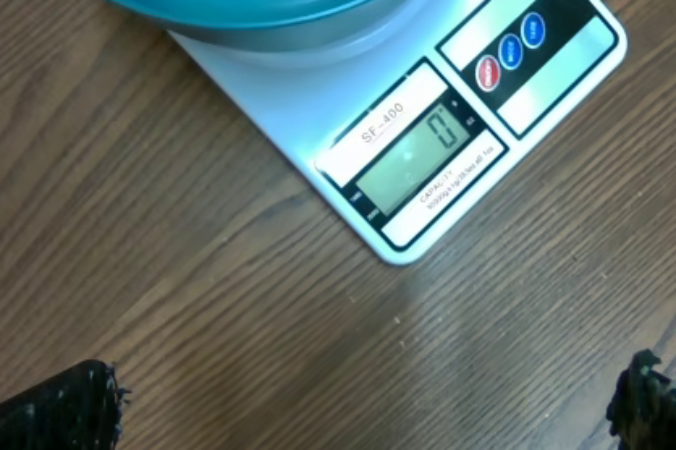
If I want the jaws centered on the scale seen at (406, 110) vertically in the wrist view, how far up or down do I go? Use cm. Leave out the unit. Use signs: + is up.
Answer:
1.0
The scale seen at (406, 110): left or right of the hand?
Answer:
right
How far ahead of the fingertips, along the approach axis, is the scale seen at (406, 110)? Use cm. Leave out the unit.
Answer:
15.2
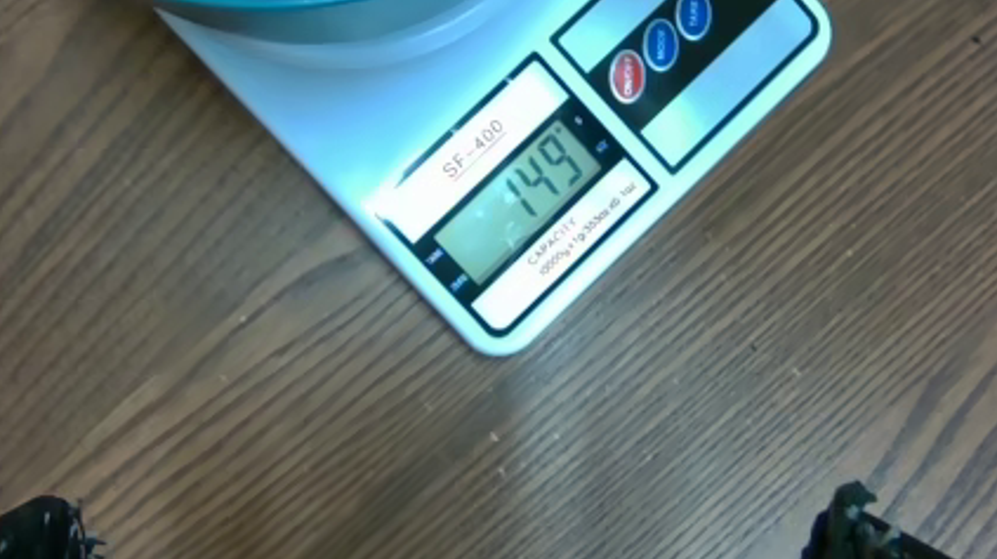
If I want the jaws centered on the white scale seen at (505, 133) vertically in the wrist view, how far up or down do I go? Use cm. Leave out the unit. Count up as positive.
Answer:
0.9
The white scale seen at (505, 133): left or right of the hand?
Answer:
right
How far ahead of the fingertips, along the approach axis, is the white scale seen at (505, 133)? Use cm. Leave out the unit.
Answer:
15.2
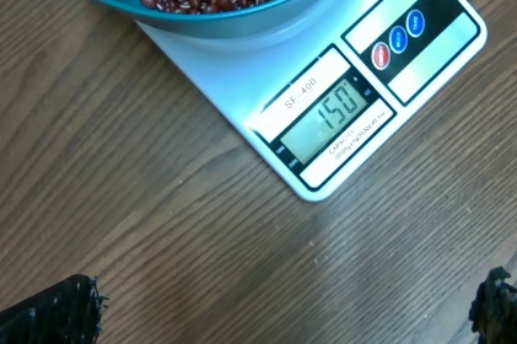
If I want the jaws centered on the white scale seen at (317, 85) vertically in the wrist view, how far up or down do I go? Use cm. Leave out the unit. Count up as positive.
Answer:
0.9
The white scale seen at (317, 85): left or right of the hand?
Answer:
right
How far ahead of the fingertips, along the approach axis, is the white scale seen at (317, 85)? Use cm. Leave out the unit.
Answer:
15.2
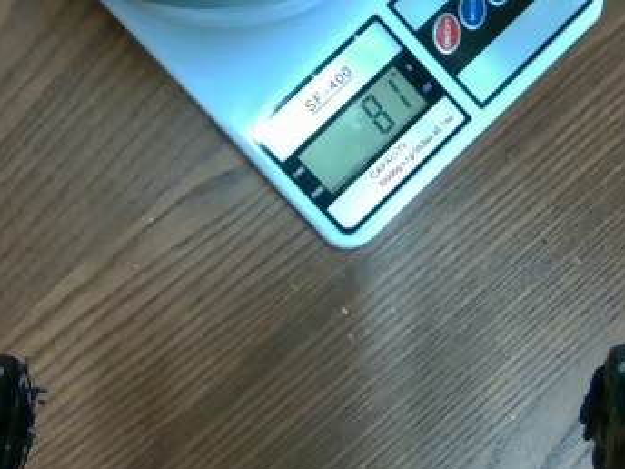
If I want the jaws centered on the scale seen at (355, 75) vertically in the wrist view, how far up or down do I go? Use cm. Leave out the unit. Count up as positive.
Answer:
1.0
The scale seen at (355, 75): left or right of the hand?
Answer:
right
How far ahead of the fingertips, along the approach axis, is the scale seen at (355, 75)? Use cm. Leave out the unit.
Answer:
15.2
